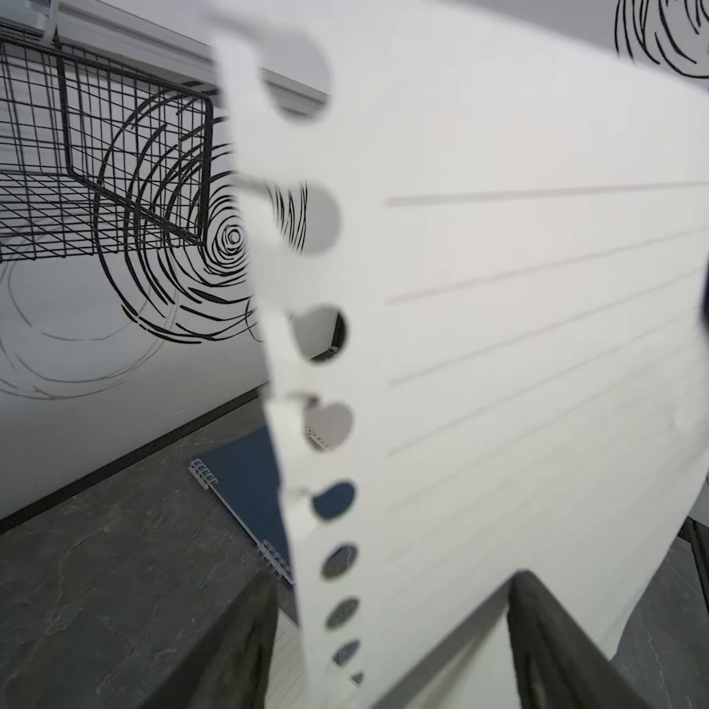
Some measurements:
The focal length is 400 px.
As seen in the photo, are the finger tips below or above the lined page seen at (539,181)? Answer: Below.
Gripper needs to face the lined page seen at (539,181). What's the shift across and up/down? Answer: Right by 0.8 in; up by 3.3 in.
